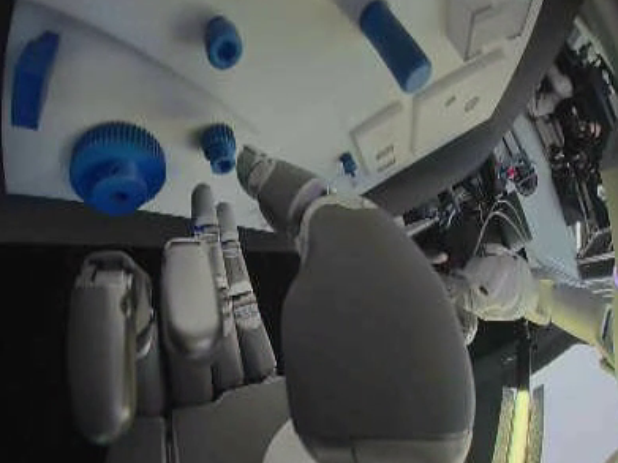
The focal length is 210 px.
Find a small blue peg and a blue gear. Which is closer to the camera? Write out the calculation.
Small blue peg: at (218, 144), depth: about 11.8 cm
Blue gear: at (116, 166), depth: about 9.4 cm
Comparison: 9.4 < 11.8
Answer: blue gear
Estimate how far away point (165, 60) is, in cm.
6.7
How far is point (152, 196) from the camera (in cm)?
13.5
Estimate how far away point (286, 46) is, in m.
0.082
